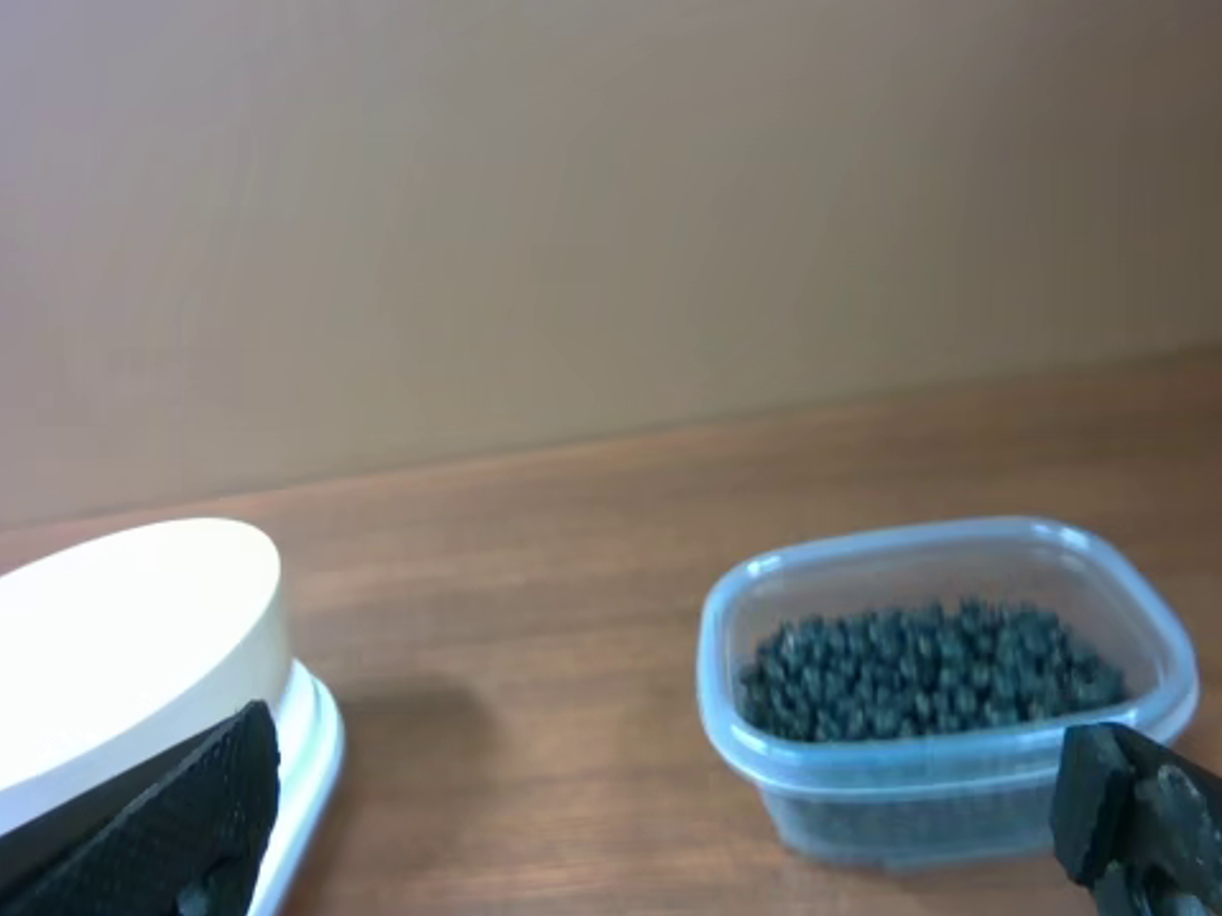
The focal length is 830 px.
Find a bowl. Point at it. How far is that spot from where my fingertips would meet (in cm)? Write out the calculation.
Where the fingertips would meet: pixel (678, 761), depth ≈ 9.5 cm
Bowl: pixel (896, 805), depth ≈ 25.9 cm
Ahead = object depth - fingertip depth = 25.9 - 9.5 = 16.4 cm
Right of the fingertips ≈ 6.8 cm
Down from the fingertips ≈ 7.5 cm
Distance = √(ahead² + right² + down²) = √(16.4² + 6.8² + 7.5²) = 19.3 cm
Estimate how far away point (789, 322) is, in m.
0.606
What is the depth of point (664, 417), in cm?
64.1
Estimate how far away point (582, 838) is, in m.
0.322
